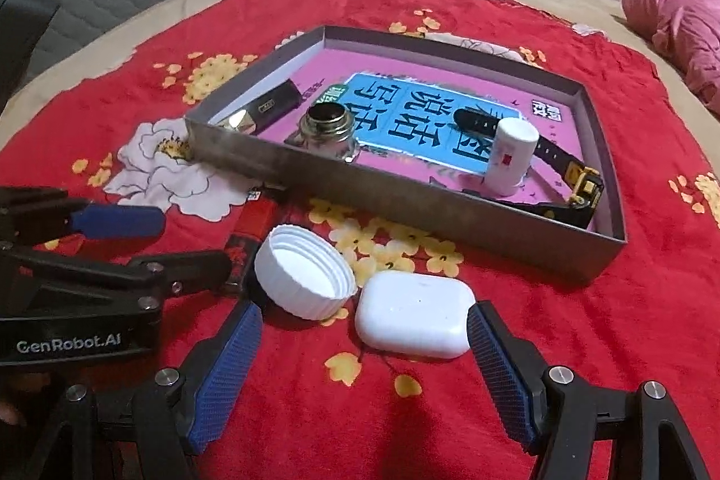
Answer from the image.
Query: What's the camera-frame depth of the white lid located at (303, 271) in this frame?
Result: 156 millimetres
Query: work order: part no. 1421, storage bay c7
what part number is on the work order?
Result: part no. 1421
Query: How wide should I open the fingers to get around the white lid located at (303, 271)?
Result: 47 millimetres
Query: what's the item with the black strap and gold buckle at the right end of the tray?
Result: it looks like a black belt or strap with a gold-coloured buckle.
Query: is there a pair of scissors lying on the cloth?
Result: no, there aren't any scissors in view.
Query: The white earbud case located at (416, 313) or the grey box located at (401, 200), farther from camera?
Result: the grey box
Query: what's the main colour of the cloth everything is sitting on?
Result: the cloth is mostly red.
